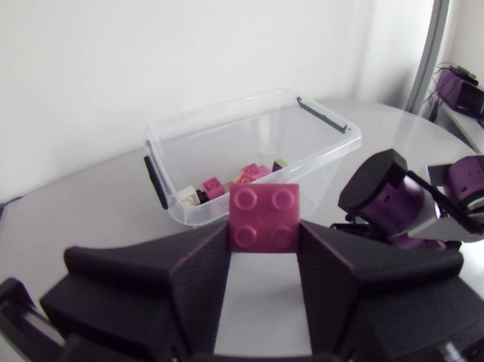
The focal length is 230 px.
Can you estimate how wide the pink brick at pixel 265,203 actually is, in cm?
Probably around 3.0 centimeters.
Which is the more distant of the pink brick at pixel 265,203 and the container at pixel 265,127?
The farther one is the container.
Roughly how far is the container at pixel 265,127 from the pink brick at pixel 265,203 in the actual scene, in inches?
approx 13.8 inches
